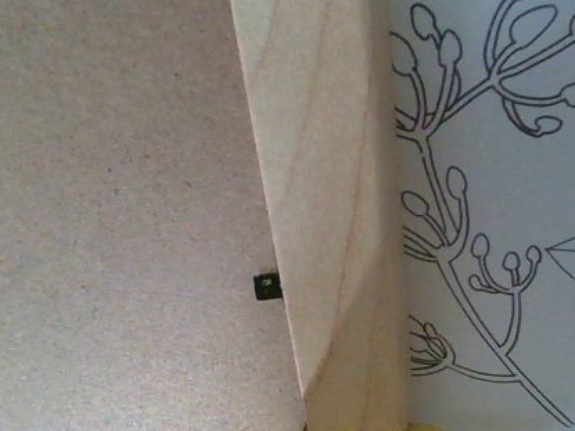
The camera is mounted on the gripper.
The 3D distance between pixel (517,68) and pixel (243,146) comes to 4 cm.
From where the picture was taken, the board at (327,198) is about 8 cm away.
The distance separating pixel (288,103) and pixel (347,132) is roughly 1 cm.
